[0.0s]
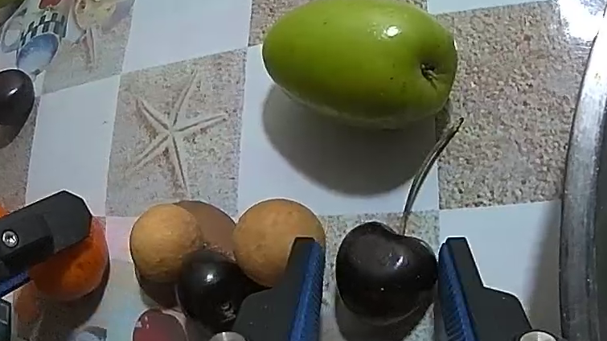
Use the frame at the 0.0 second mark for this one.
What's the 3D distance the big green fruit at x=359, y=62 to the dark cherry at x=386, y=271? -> 53 millimeters
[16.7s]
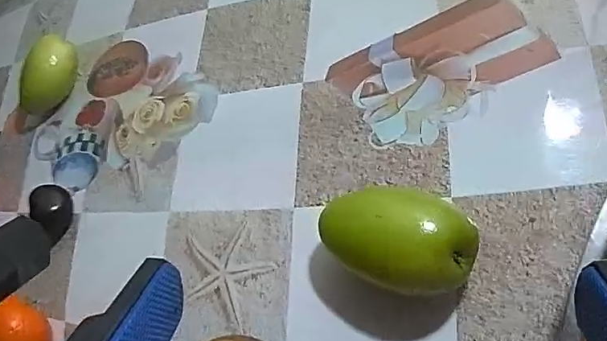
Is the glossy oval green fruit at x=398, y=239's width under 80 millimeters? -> yes
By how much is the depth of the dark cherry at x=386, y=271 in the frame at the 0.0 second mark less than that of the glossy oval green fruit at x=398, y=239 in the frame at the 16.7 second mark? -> 36 millimeters
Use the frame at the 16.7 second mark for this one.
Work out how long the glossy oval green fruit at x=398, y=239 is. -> 57 millimeters
